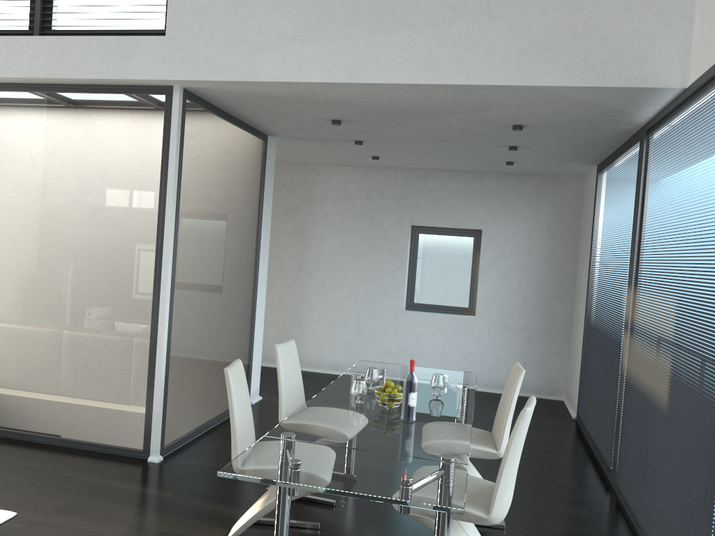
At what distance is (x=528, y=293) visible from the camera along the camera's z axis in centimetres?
755

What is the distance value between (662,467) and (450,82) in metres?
2.57

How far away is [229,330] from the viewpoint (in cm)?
560

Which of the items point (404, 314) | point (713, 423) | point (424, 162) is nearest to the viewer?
point (713, 423)

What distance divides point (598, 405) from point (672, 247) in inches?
88.9

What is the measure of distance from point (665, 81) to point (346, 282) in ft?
16.3

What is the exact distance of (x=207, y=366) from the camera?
17.1 ft

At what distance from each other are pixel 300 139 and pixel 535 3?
2.99 m

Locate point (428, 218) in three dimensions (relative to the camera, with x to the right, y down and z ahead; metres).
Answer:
(0.89, -0.62, 7.78)

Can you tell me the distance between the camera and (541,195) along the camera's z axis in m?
7.50

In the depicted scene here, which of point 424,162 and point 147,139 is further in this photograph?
point 424,162

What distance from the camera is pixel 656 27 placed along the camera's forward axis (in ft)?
11.8

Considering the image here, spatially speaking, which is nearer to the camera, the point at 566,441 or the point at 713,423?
the point at 713,423

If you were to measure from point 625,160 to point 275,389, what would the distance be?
4275 mm

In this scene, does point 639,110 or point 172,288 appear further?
point 172,288

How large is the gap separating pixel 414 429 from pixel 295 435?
0.63 meters

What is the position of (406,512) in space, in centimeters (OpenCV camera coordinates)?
(20, 97, 246)

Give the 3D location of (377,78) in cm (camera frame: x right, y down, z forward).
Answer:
(13, -121, 395)

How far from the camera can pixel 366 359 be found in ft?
26.2

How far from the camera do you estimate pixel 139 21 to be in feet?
14.7

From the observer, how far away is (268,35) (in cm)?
410

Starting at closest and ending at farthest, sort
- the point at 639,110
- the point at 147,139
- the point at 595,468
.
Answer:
the point at 639,110 → the point at 147,139 → the point at 595,468

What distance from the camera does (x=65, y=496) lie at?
149 inches
